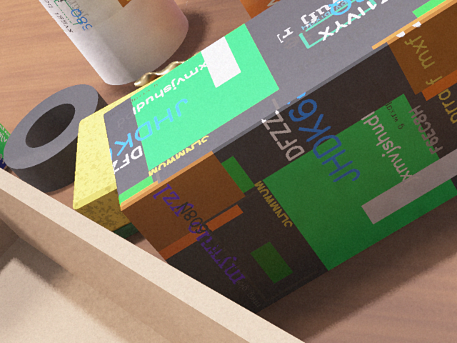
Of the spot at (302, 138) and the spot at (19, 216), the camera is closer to the spot at (302, 138).
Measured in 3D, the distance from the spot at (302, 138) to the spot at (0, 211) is 17.8 centimeters.
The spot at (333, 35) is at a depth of 29.9 centimeters.
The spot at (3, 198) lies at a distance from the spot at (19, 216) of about 1.5 centimeters.
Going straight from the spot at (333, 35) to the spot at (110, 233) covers 9.7 centimeters.
